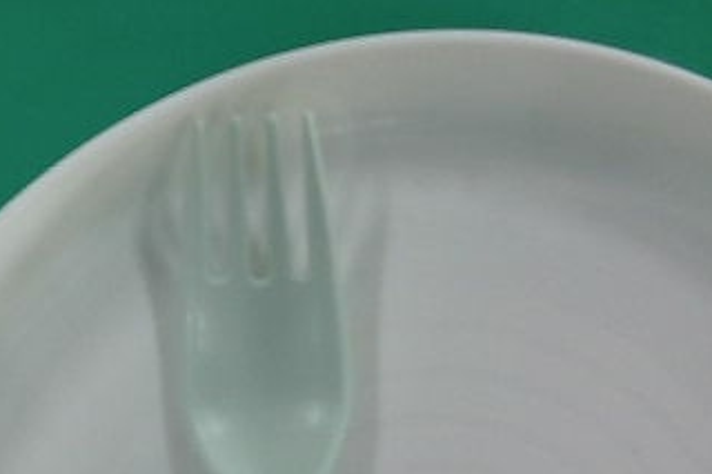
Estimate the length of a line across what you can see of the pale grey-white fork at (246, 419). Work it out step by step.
Actual span ≈ 2.4 cm
Endpoints: (185, 419), (345, 419)
Apparent span = 345 - 185 = 160 px
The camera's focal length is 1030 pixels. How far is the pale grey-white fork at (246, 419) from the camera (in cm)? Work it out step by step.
Distance from the camera = focal length × actual span / apparent span = 1030 × 2.4 / 160 = 15.4 cm
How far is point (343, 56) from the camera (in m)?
0.14
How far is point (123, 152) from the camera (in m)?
0.14
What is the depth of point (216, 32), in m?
0.16
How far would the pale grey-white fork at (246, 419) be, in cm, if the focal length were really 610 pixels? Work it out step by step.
Distance from the camera = focal length × actual span / apparent span = 610 × 2.4 / 160 = 9.2 cm
